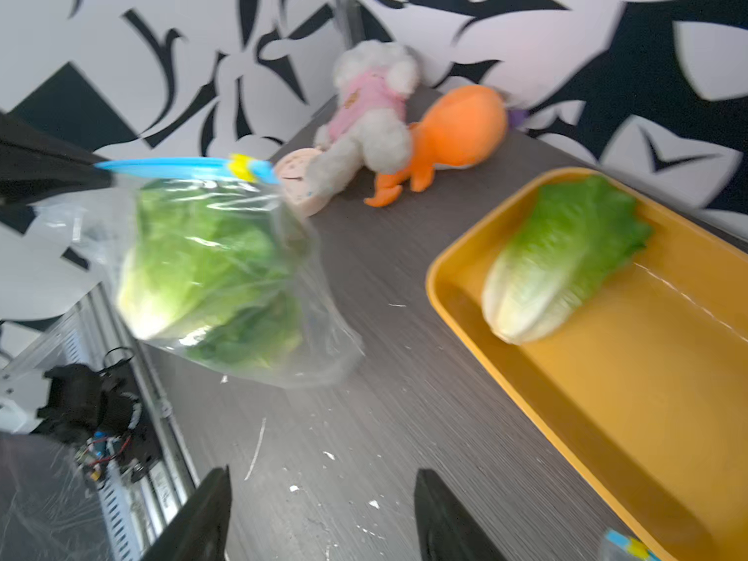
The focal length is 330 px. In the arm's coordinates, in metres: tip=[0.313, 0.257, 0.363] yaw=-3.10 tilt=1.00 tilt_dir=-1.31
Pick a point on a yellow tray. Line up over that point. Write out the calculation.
Yellow tray: at (668, 390)
Going straight down, the gripper lands at: (424, 490)
Offset right in the picture ≈ 0.256 m
Offset up in the picture ≈ 0.087 m
Picture right, in the arm's axes = (cos(yaw), sin(yaw)) = (cos(-3.10), sin(-3.10)) = (-0.999, -0.042)
Picture up, in the arm's axes = (-sin(yaw), cos(yaw)) = (0.042, -0.999)
Move = offset right × picture right + offset up × picture up = 0.256 × (-0.999, -0.042) + 0.087 × (0.042, -0.999) = (-0.252, -0.098) m
Target = tip + move = (0.313, 0.257) + (-0.252, -0.098) = (0.061, 0.159) m
Distance to move = √((-0.252)² + (-0.098)²) = 0.270 m
Already lined up (within 0.02 m)? 0.270 ≥ 0.02, so no
